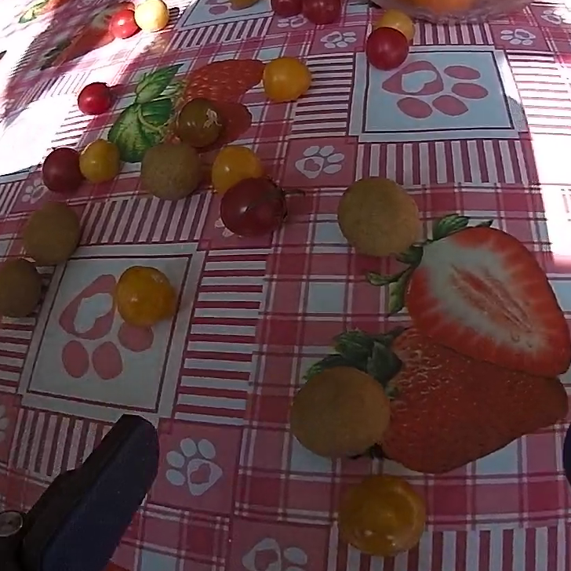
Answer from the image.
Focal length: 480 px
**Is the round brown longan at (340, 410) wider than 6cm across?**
No

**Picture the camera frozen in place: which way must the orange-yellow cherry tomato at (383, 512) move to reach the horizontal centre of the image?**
Left

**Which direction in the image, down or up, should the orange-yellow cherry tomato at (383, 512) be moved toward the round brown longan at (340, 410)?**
Up

